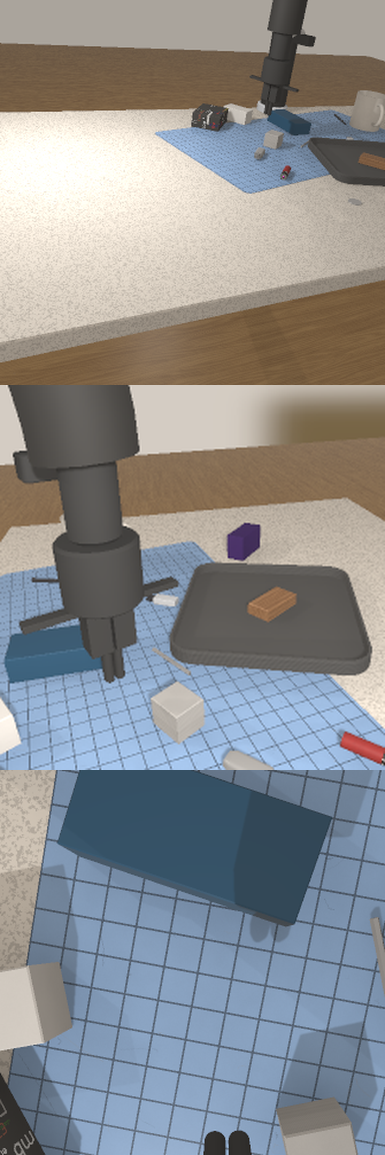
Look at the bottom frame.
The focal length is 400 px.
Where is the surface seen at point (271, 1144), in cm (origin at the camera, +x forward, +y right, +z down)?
(22.5, 4.5, 10.4)

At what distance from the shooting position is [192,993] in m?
0.225

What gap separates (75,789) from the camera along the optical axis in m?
0.192

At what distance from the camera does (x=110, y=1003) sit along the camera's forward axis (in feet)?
0.752

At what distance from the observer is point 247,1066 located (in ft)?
0.736

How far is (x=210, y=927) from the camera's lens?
0.729 feet

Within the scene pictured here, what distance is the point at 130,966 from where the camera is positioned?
0.227 metres

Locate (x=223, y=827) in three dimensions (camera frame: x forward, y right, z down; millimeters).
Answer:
(187, 15, -63)

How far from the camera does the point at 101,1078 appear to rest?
9.14 inches

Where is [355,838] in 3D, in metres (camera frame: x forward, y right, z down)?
(0.213, 0.088, -0.067)

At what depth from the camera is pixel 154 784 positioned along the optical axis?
189 mm

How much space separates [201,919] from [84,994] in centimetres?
7.8

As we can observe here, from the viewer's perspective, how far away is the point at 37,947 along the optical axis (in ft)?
0.759
